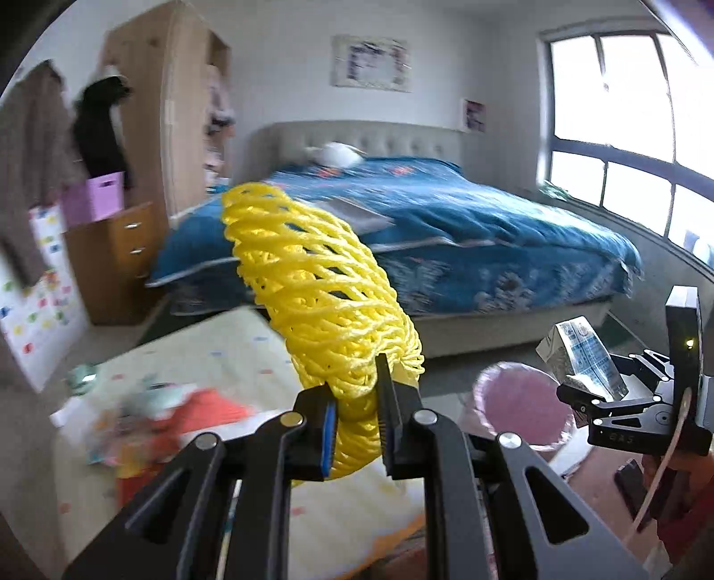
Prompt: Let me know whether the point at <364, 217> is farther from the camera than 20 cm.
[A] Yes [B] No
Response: [A] Yes

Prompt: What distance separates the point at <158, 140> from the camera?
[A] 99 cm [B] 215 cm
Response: [A] 99 cm

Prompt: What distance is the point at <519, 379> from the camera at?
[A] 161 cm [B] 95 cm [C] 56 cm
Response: [C] 56 cm

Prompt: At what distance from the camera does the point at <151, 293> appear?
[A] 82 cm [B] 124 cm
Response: [B] 124 cm

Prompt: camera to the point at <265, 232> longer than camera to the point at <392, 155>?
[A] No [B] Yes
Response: [A] No

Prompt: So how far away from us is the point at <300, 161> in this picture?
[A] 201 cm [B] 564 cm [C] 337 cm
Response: [A] 201 cm

